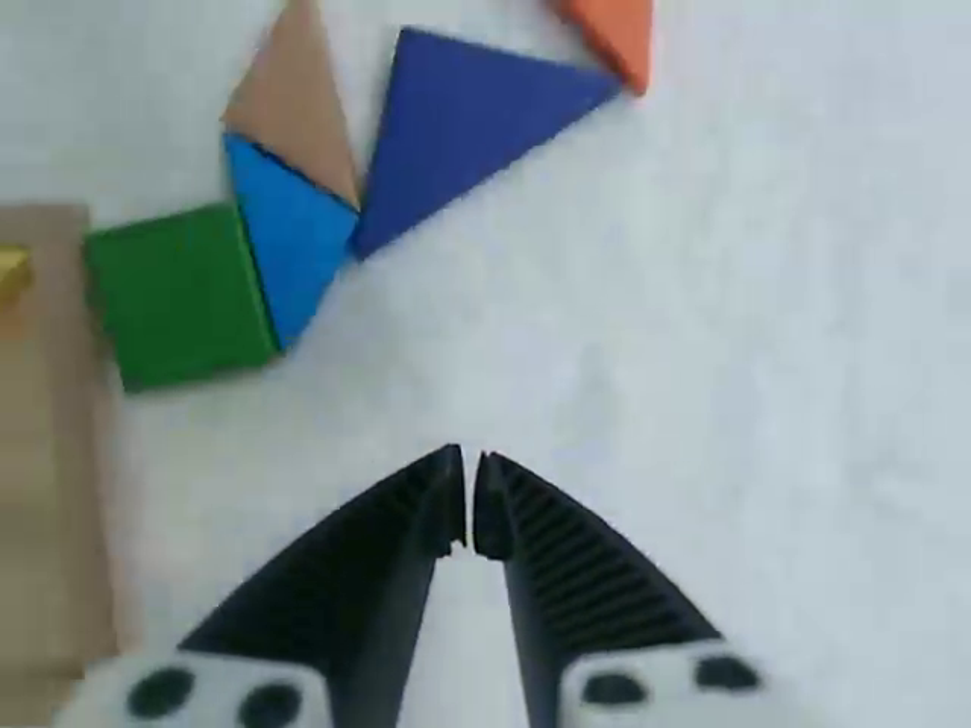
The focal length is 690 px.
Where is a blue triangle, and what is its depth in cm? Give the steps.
Pixel: (298, 226)
Edge pixels: (251, 242), (356, 213)
Size in pixels = √((356 - 251)² + (242 - 213)²) = 109 px
True size ≈ 2.5 cm
Depth = focal length × true size / size in pixels = 690 × 2.5 / 109 = 15.8 cm
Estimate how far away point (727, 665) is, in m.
0.08
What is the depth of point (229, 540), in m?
0.17
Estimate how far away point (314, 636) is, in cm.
8.4
